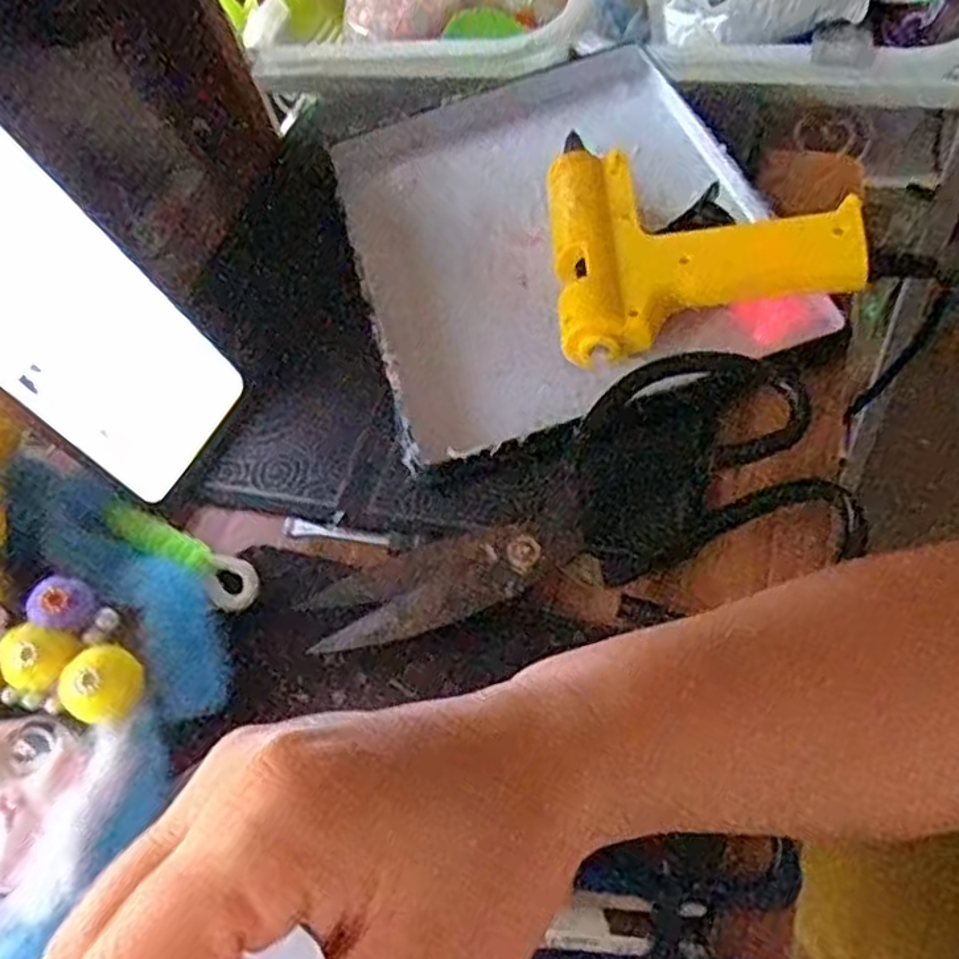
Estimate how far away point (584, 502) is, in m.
0.31
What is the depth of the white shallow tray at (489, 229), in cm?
40.7
